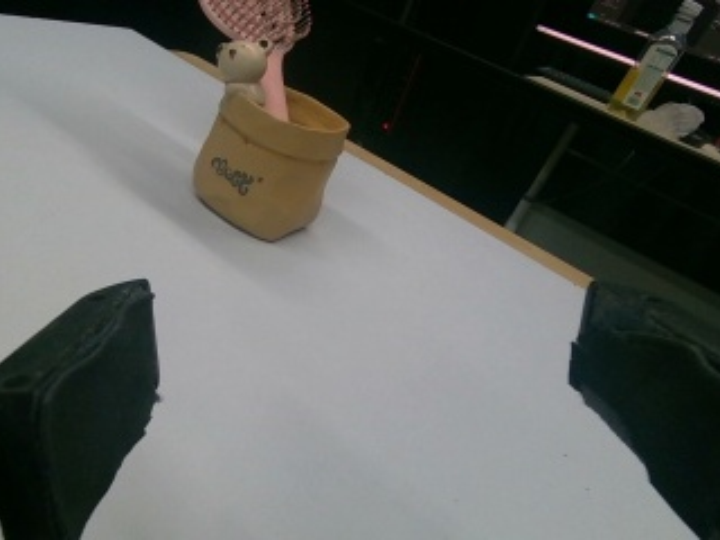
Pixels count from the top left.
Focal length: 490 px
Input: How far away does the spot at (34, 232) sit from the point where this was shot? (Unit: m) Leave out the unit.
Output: 0.231
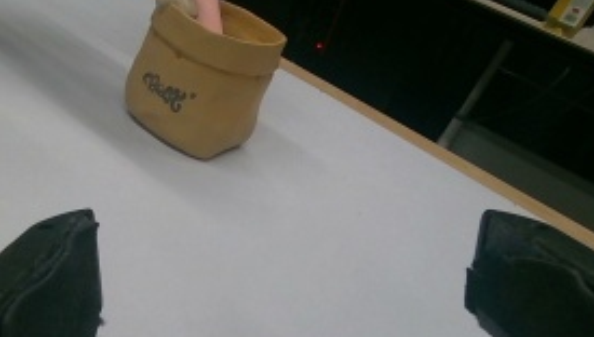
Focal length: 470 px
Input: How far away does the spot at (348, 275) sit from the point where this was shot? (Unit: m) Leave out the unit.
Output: 0.244
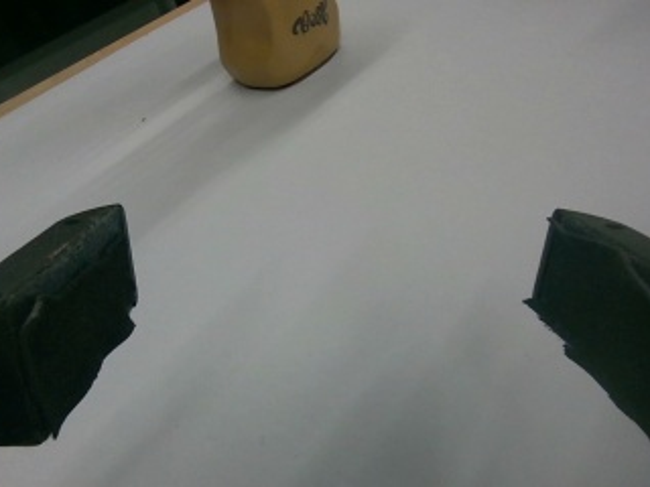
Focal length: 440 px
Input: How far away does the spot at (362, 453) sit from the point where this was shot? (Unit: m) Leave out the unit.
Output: 0.125
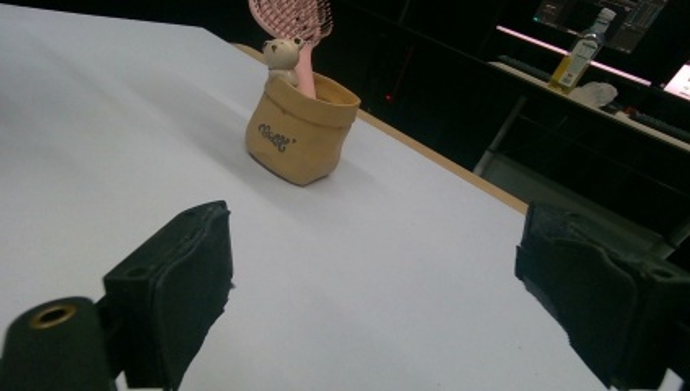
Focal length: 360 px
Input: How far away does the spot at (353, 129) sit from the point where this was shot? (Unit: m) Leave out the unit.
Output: 0.456
